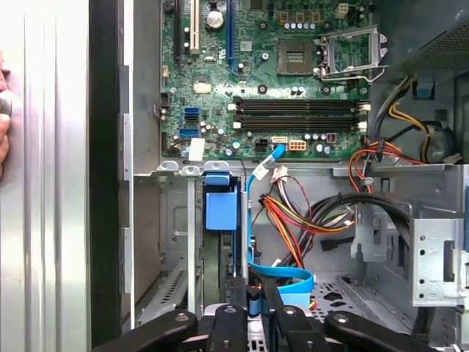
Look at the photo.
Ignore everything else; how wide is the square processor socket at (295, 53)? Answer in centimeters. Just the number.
4.0
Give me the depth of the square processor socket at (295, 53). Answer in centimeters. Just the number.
33.8
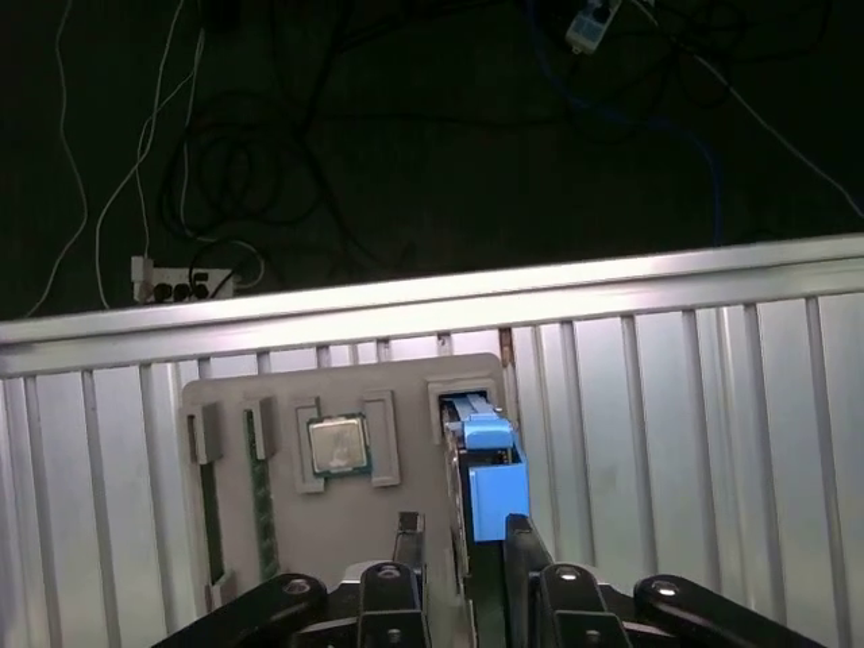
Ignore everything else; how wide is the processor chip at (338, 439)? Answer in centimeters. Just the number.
3.4
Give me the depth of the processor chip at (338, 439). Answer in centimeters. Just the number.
32.9
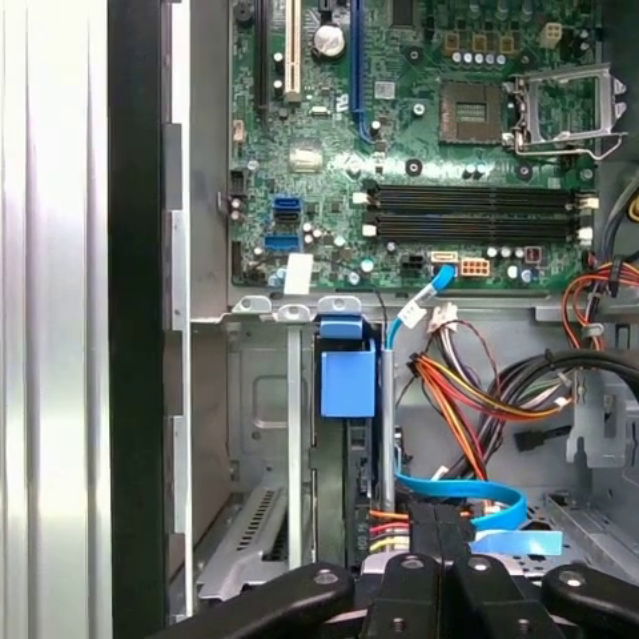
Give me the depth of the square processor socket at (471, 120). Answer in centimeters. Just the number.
35.1
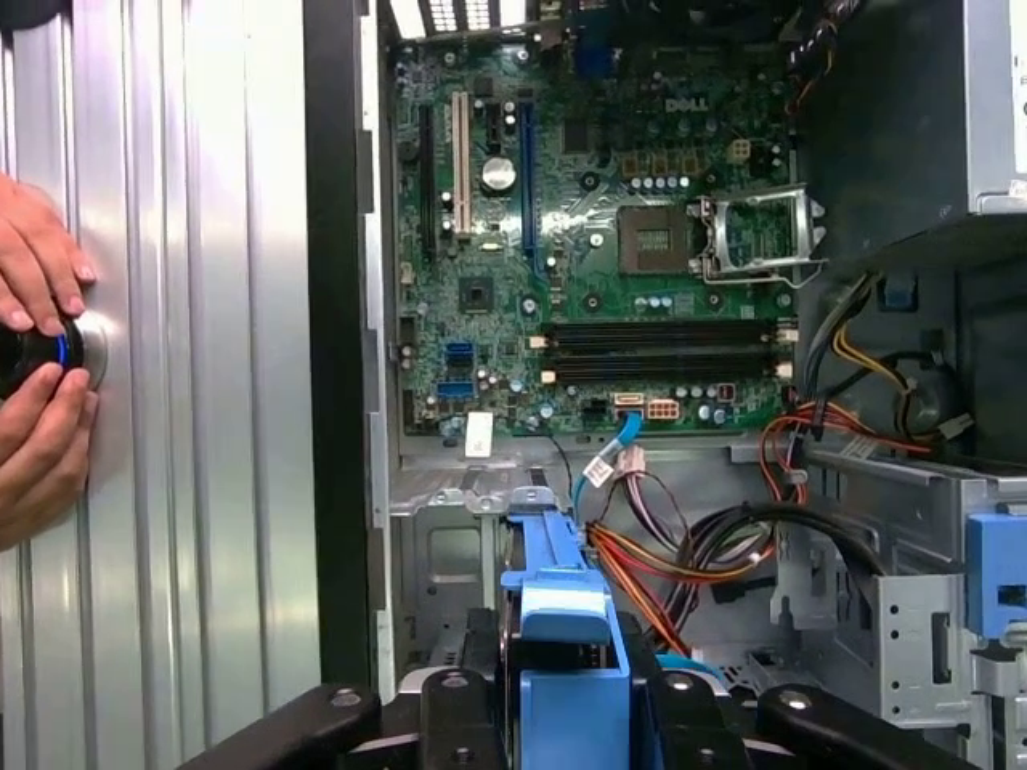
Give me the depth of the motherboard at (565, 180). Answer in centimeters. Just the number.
39.0
